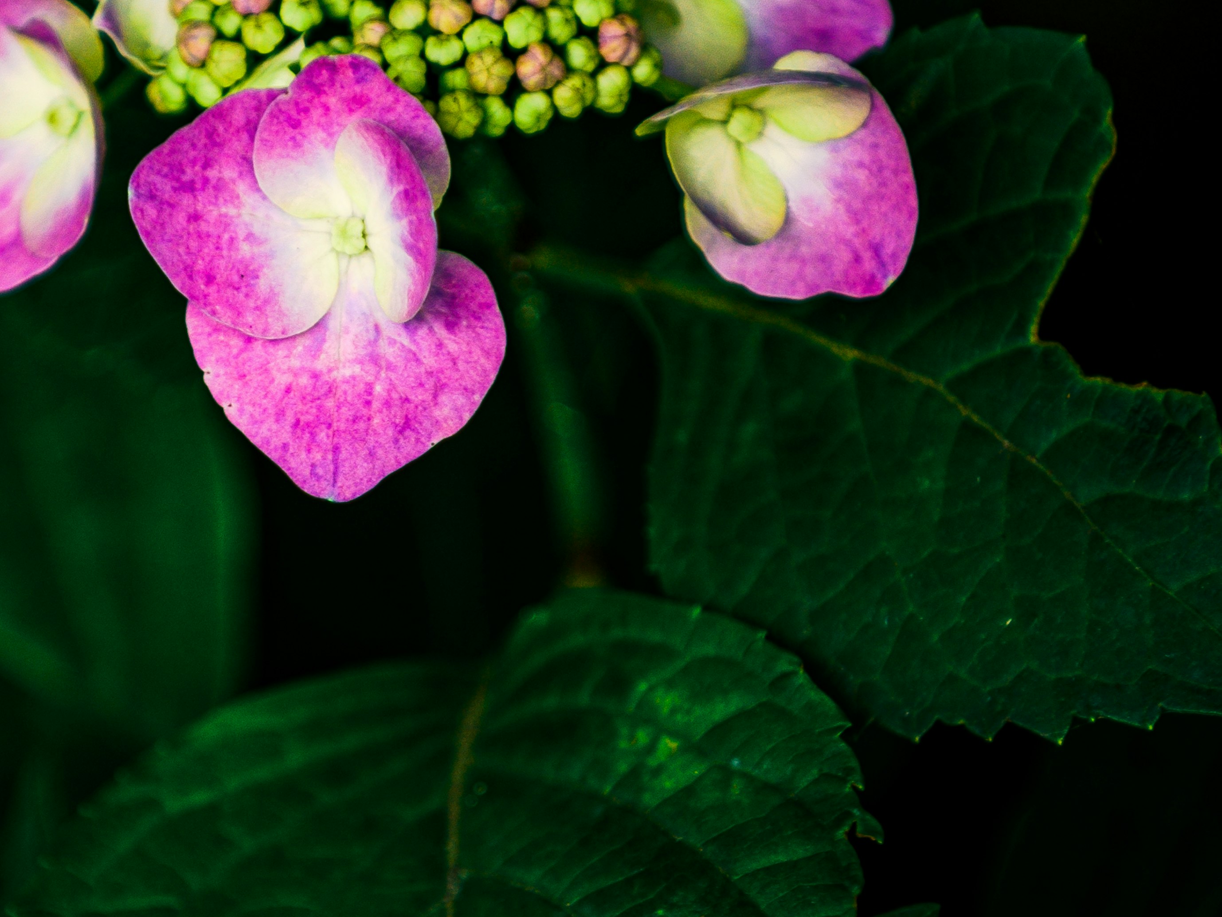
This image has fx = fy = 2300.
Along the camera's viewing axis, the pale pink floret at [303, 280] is twenty centimetres out.
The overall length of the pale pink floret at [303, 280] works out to three centimetres.
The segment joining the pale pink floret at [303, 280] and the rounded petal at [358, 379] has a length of one centimetre.
